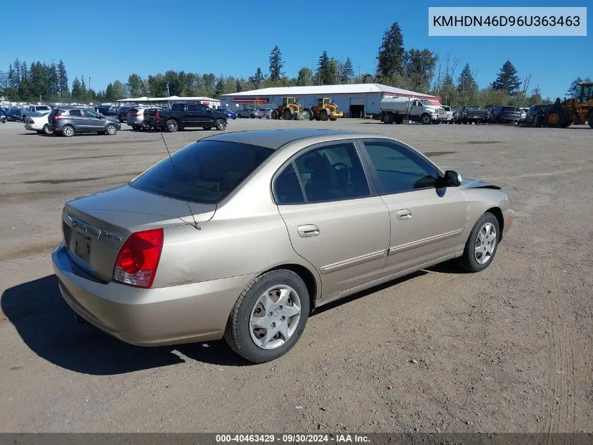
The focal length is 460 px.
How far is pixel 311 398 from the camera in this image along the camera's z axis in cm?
293

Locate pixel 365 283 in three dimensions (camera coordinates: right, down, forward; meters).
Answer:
(0.60, 0.53, 3.98)

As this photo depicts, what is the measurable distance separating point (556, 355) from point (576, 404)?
60 cm

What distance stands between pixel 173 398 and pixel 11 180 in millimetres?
10210

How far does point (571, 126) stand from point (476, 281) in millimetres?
41205

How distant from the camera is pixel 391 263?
162 inches

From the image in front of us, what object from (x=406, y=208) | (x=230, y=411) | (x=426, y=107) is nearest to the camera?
(x=230, y=411)

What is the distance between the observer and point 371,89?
72.9m

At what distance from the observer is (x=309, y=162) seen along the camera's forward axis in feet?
12.1

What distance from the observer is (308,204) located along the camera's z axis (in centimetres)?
349

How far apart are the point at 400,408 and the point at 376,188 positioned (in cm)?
185

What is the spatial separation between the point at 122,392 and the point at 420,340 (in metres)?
2.22

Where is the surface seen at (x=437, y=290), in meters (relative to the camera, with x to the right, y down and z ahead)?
(1.41, 0.68, 4.64)

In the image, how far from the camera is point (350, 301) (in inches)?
172

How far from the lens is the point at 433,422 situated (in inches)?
107

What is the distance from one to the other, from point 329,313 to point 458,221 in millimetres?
1659

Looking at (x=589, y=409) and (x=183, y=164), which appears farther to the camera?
(x=183, y=164)

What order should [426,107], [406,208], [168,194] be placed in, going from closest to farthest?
[168,194] → [406,208] → [426,107]

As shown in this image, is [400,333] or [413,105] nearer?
[400,333]

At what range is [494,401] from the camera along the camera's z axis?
9.56 ft

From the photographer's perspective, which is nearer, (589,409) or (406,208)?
(589,409)

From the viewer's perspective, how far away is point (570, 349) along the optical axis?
353cm

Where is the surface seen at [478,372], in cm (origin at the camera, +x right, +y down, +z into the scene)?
(127, 104, 323)
